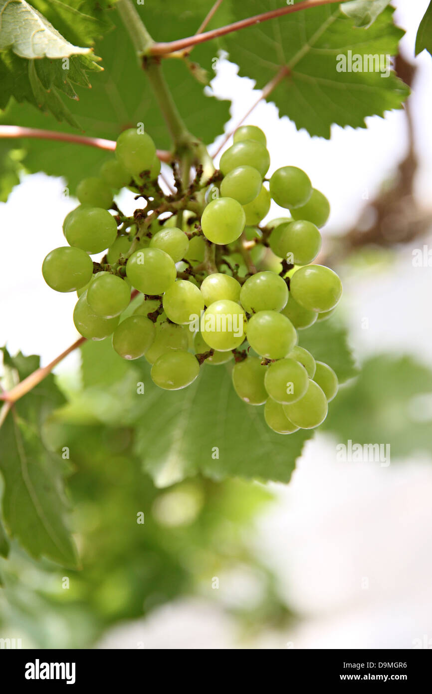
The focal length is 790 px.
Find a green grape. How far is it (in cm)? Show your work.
Location: (316, 287)
Opposite edges: (291, 277), (339, 297)
Span in the image = √((339 − 291)² + (297 − 277)²) = 52 px
Real span ≈ 1.7 cm
Distance = focal length × real span ÷ span in the image = 790 × 1.7 ÷ 52 = 25.8 cm
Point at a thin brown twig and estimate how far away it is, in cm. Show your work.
Location: (254, 105)
Opposite edges: (212, 156), (287, 67)
Span in the image = √((287 − 212)² + (156 − 67)²) = 116 px
Real span ≈ 4.9 cm
Distance = focal length × real span ÷ span in the image = 790 × 4.9 ÷ 116 = 33.4 cm
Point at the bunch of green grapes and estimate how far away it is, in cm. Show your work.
Location: (206, 275)
Opposite edges: (80, 184), (335, 375)
Span in the image = √((335 − 80)² + (375 − 184)²) = 319 px
Real span ≈ 10.6 cm
Distance = focal length × real span ÷ span in the image = 790 × 10.6 ÷ 319 = 26.3 cm
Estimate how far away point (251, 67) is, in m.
0.333
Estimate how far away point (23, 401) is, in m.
0.347
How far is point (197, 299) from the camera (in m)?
0.252
